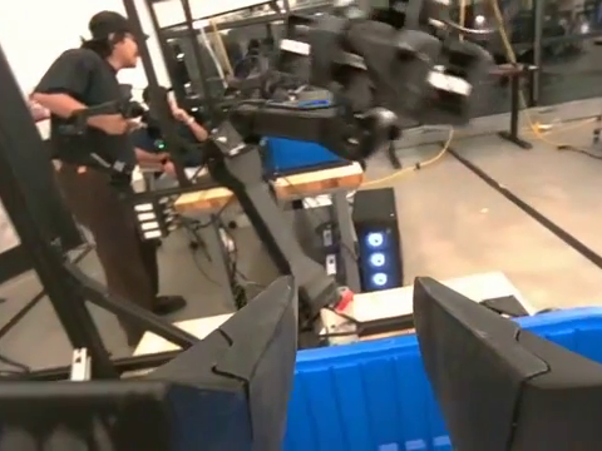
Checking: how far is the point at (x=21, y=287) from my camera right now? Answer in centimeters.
Maybe 328.0 centimeters.
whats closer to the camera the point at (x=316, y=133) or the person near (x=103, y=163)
The point at (x=316, y=133), I think.
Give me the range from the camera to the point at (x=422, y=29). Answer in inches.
12.6 inches.
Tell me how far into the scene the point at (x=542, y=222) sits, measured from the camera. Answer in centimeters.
Roughly 271.9 centimeters.
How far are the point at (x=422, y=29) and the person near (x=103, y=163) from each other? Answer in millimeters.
My estimate is 1740 millimeters.
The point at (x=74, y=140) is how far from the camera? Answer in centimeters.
Roughly 174.4 centimeters.
